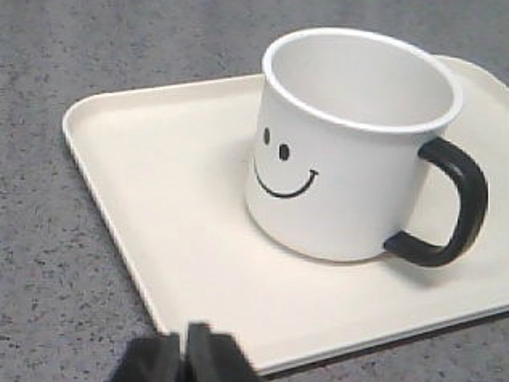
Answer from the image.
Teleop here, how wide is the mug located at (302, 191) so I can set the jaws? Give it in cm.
9.9
